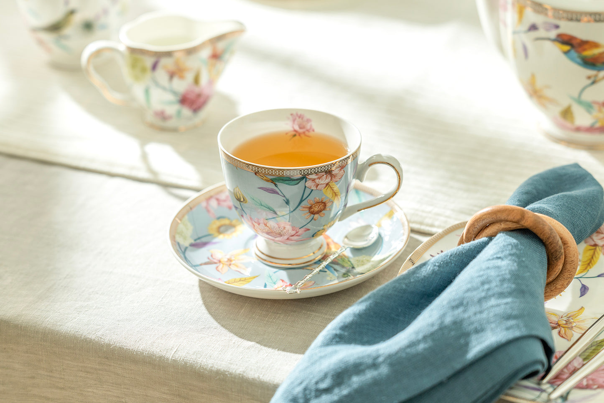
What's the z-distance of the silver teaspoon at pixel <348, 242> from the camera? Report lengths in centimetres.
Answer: 54.6cm
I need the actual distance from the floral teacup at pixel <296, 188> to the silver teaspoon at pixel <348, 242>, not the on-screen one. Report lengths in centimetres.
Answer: 7.3cm
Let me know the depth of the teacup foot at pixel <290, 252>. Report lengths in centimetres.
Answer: 53.3cm
